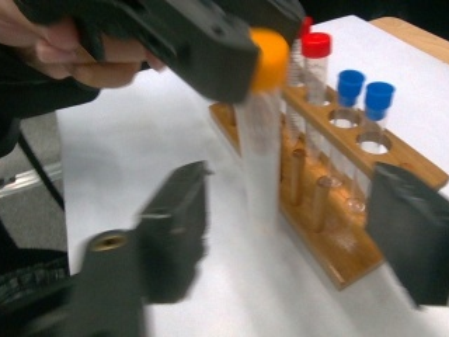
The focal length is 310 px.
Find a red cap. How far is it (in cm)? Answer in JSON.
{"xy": [315, 40], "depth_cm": 20.3}
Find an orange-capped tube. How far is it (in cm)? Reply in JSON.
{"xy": [257, 110], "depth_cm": 11.0}
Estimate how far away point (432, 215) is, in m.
0.073
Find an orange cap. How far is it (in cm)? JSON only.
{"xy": [270, 73], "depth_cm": 9.6}
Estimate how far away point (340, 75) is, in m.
0.190
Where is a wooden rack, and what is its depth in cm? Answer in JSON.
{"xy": [327, 225], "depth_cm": 24.0}
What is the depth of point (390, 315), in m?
0.206
